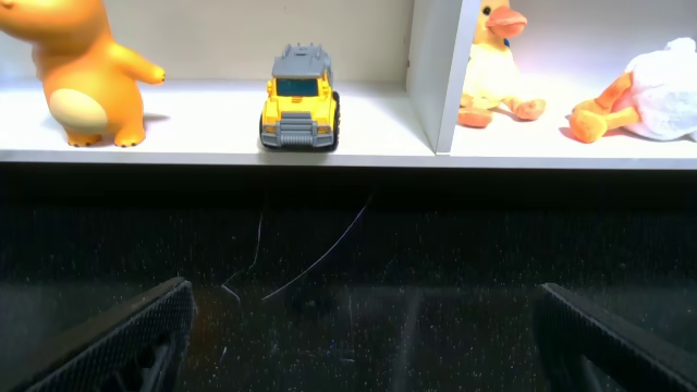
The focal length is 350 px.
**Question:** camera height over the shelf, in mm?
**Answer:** It's 144 mm up.

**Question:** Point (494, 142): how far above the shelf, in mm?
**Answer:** It's 0 mm up.

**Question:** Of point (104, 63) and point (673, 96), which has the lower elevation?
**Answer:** Point (673, 96) is lower.

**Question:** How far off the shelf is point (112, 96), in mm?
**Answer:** It's 43 mm up.

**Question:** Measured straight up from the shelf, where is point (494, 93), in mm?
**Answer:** Its height is 22 mm.

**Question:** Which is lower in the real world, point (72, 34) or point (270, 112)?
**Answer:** It's point (270, 112).

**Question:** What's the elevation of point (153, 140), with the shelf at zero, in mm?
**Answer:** It's 0 mm up.

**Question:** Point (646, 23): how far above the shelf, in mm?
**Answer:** Its height is 77 mm.

